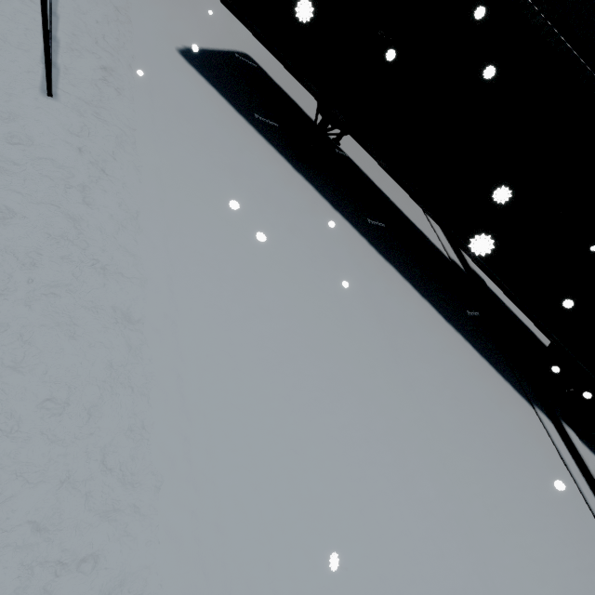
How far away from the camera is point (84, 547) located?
7.25ft

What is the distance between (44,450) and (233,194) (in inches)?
166

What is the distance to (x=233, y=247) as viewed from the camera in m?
4.58

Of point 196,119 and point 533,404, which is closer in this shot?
point 196,119

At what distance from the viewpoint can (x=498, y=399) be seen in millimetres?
6590

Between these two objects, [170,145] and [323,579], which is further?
[170,145]

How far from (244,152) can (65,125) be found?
2.95 metres

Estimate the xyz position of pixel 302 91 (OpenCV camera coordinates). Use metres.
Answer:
(0.16, -6.37, 9.20)

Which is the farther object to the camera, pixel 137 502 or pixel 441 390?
pixel 441 390

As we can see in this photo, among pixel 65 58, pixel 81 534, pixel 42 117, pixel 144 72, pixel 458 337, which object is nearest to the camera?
pixel 81 534

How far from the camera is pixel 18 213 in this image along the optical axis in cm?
305

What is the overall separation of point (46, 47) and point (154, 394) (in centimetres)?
427

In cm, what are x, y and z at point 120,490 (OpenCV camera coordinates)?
(-147, 161, 248)

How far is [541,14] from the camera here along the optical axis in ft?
13.0

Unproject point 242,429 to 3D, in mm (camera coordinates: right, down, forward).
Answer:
(-618, 1480, 3324)

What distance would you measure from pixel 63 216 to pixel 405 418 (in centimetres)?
538

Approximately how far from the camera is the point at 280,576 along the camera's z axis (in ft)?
9.35

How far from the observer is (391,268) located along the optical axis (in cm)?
686

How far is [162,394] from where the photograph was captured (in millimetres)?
3078

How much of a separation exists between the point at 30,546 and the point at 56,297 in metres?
1.96

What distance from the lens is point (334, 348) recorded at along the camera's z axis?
184 inches

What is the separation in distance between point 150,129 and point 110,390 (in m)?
4.20

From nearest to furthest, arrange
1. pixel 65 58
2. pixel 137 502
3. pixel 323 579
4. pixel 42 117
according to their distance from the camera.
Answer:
pixel 137 502, pixel 323 579, pixel 42 117, pixel 65 58
